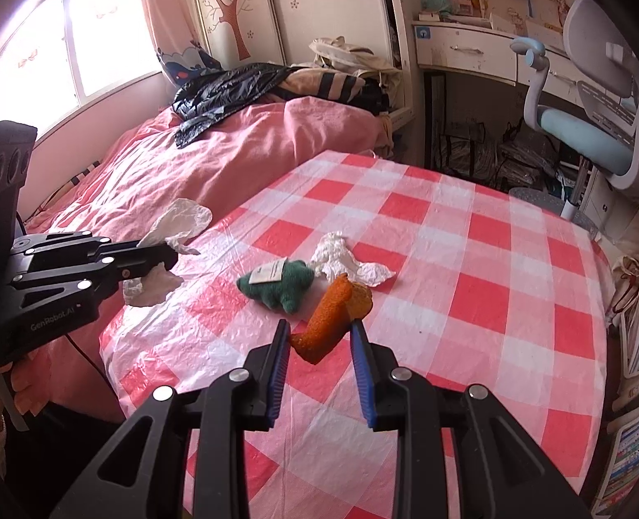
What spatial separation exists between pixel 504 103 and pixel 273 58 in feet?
4.20

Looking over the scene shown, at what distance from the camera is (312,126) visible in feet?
1.64

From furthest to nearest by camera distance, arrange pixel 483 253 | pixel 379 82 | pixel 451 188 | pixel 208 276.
1. pixel 379 82
2. pixel 451 188
3. pixel 208 276
4. pixel 483 253

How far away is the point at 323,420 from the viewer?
149 millimetres

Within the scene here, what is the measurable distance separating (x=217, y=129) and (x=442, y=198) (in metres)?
0.54

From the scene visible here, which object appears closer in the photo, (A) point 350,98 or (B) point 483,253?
(B) point 483,253

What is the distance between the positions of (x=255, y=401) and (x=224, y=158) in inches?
17.26

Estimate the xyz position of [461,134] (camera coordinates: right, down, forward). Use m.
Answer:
(0.755, -0.675, 1.086)

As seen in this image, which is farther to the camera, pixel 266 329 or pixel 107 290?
pixel 266 329

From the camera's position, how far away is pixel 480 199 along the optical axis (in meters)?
0.30

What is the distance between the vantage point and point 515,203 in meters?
0.28

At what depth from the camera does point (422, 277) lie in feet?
0.74

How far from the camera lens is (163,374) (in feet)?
0.60

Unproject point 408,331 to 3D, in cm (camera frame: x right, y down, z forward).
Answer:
(7.2, 5.8, 19.0)

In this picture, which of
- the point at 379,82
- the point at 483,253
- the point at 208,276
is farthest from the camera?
the point at 379,82

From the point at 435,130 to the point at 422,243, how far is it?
1183mm

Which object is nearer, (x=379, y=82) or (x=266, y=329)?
(x=266, y=329)

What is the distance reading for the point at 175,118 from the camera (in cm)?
92.5

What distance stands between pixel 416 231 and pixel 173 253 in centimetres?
24.2

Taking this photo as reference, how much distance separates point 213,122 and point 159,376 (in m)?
0.60

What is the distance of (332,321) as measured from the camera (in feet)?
0.37

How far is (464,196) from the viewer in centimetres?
30.6

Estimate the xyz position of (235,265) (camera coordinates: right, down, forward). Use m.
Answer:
(-0.095, 0.006, 0.277)
